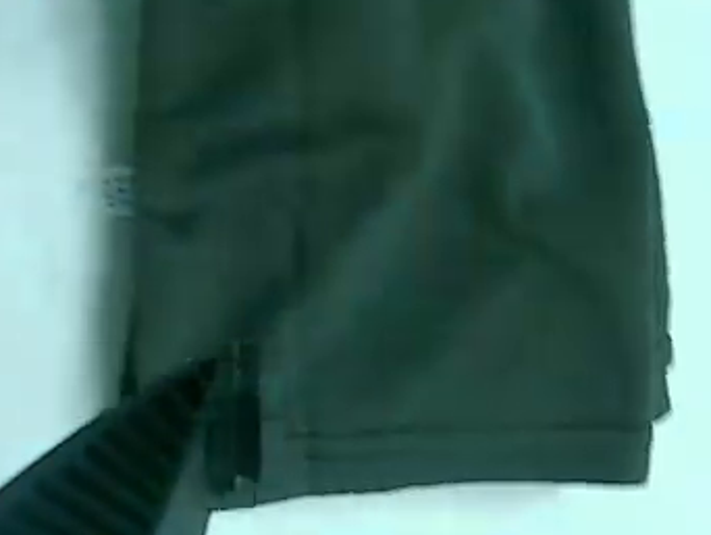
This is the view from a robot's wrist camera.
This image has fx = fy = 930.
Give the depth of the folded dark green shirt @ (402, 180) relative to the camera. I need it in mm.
Maybe 259 millimeters.

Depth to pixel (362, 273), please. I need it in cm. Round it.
The camera is 26 centimeters from pixel (362, 273).

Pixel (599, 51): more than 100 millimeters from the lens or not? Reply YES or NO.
YES.

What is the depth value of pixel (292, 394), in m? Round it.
Around 0.25 meters.

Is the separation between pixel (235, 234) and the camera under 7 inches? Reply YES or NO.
NO.

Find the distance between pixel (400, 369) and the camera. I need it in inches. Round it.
It's about 10 inches away.

